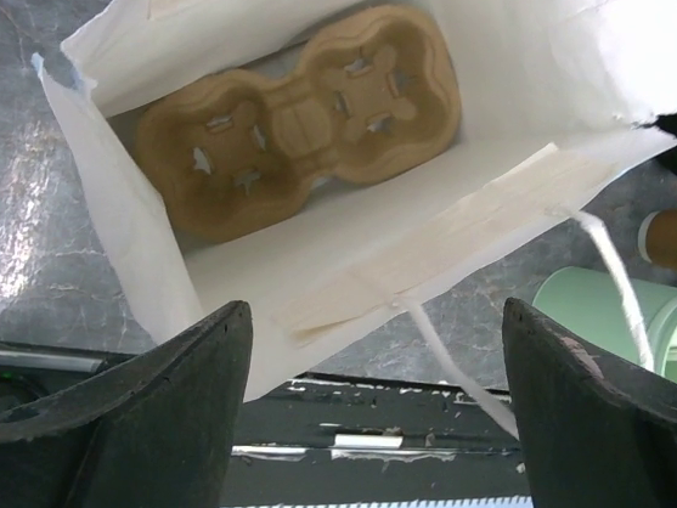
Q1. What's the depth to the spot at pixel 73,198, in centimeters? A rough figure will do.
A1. Approx. 37 cm

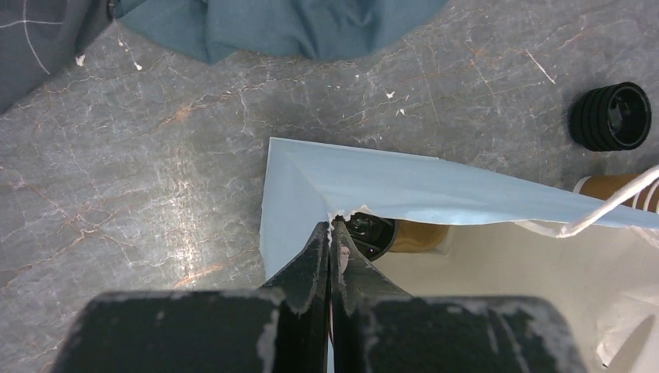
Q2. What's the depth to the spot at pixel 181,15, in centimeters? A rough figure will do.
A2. Approx. 31 cm

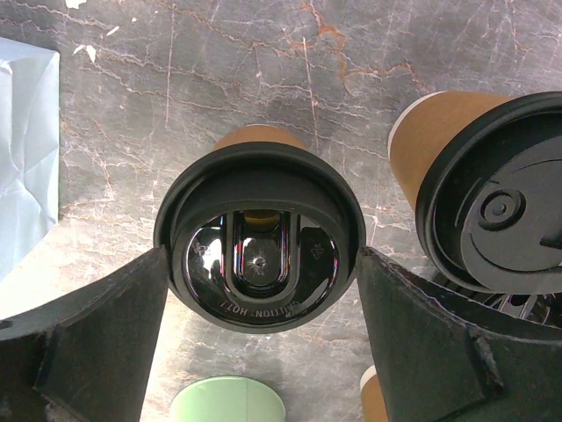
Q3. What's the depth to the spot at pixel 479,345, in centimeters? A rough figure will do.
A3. Approx. 7 cm

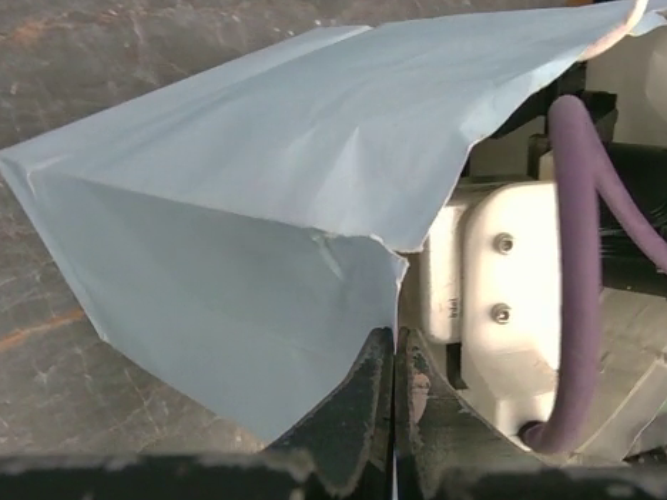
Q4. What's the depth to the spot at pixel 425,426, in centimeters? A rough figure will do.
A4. Approx. 8 cm

